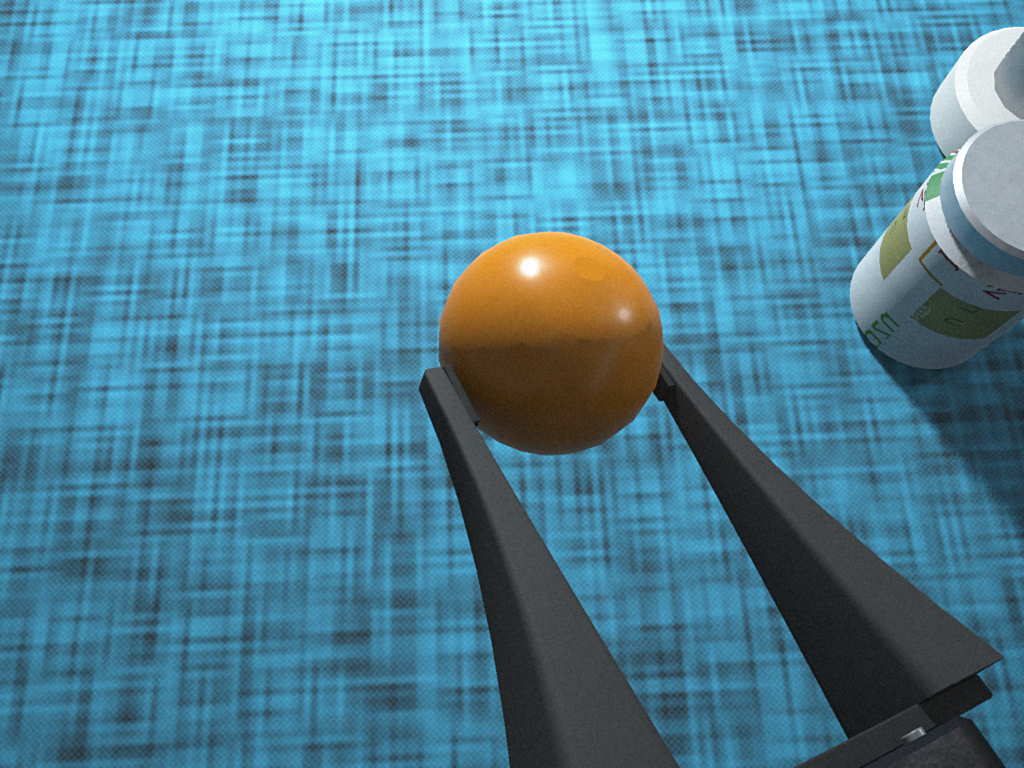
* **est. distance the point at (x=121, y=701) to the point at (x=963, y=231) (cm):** 38.1
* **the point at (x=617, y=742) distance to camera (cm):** 16.6
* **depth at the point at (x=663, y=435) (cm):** 40.9
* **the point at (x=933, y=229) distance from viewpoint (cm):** 34.8
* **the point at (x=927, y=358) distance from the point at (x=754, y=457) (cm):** 20.9
